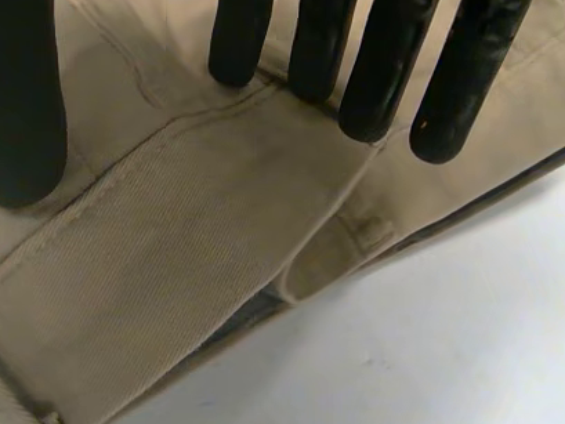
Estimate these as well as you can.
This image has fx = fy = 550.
what is distance of pixel (491,246) to the camera -> Around 337 mm.
Now determine: pixel (470,332) or pixel (214,392), which is farther from the camera? -> Pixel (470,332).
How far away from the viewer does pixel (546,370) sit? -> Around 318 mm.
What's the z-distance of pixel (486,348) from the camera? -> Around 313 mm.
Distance of pixel (503,403) from the lens? -> Around 305 mm.
